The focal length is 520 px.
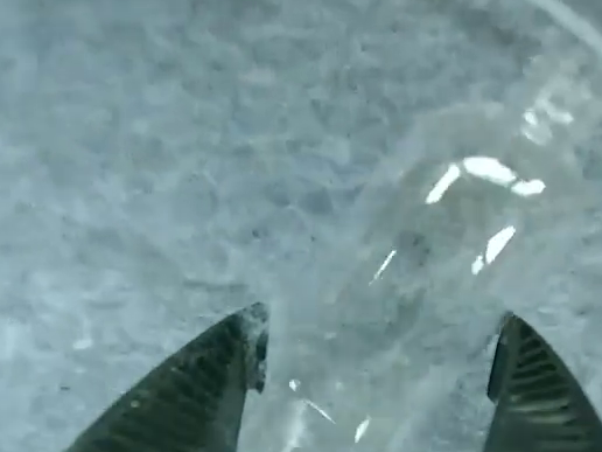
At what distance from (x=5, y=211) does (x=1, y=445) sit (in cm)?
8.2

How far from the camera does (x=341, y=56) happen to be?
133mm

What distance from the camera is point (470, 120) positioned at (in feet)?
0.422

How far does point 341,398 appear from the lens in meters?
0.151

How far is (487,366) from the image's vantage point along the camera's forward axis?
0.457 feet

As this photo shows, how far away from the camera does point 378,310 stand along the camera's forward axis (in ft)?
0.470

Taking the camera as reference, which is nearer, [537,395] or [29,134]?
[537,395]

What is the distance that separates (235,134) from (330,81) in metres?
0.030

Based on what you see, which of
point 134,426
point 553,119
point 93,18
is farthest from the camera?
point 93,18

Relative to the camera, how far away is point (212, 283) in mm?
153

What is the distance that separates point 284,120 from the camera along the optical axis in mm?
139

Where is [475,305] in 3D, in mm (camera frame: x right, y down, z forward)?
(46, 21, 137)

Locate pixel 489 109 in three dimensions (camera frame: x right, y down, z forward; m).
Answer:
(0.046, -0.028, 0.127)

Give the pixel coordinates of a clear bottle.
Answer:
[449, 211]

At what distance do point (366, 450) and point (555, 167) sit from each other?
0.305ft

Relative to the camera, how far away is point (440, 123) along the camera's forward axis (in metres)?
0.131

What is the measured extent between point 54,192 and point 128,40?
0.166ft

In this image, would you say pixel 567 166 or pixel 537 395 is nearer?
pixel 537 395
